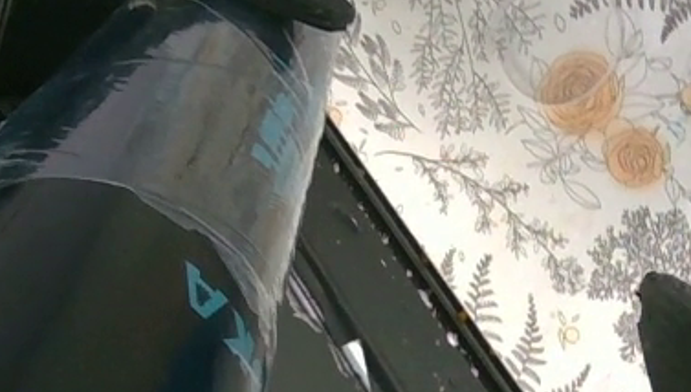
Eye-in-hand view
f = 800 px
> Kindly provide the distance between the spot at (506, 356) and the spot at (32, 141). [centimeters] Digits only.
30.1
> Estimate how far from the lens the spot at (506, 356) is. [centimeters] Digits only.
39.3
> Looking at this photo, what's the depth of the spot at (514, 218) (centimeters)? Digits only.
39.0
